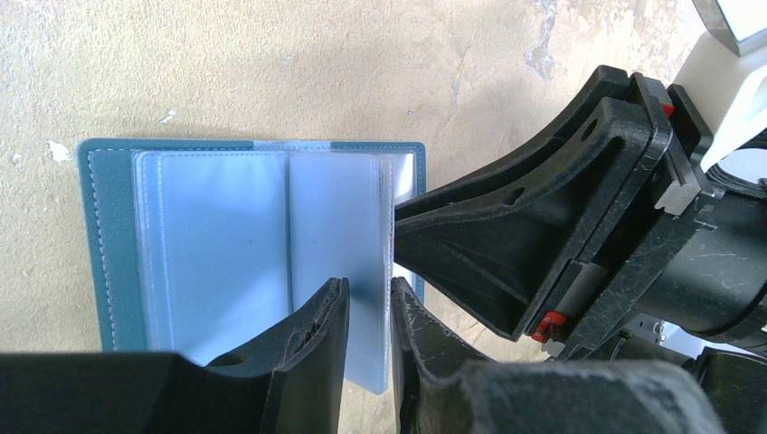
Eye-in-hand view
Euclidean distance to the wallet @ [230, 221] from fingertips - 5.9 centimetres
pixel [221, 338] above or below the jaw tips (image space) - below
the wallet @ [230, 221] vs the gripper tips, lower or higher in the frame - higher
